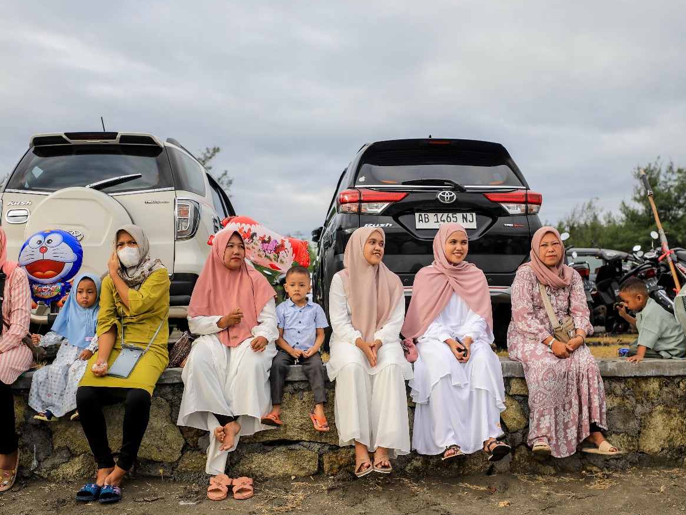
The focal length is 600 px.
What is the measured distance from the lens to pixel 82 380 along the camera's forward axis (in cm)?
345

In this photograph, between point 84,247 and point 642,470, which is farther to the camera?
point 84,247

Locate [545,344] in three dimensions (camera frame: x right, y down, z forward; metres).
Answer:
(1.30, 0.56, 3.78)

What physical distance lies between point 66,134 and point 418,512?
13.5 feet

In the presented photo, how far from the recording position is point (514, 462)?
3743mm

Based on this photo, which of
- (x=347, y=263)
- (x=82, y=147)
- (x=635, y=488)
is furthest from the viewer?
(x=82, y=147)

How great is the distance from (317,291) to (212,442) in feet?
10.9

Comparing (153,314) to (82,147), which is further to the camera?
(82,147)

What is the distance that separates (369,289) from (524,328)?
1.05 meters

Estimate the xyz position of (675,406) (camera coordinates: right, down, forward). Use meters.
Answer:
(2.19, 0.98, 3.83)

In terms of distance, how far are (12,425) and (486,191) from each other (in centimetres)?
360

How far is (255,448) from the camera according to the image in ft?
11.9

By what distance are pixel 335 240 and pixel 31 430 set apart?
7.96ft

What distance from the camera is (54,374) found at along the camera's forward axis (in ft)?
11.9

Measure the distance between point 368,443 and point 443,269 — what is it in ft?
4.29

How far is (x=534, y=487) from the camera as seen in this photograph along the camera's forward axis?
11.3ft

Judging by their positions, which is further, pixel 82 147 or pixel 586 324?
pixel 82 147

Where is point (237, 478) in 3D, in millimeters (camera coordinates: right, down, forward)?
(-611, 1279, 3462)

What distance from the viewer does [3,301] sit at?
3.74m

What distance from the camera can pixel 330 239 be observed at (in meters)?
5.24

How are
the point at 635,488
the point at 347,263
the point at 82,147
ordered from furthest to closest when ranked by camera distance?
the point at 82,147 > the point at 347,263 > the point at 635,488

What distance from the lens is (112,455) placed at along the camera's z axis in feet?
11.9

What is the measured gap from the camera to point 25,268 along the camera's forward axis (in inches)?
166
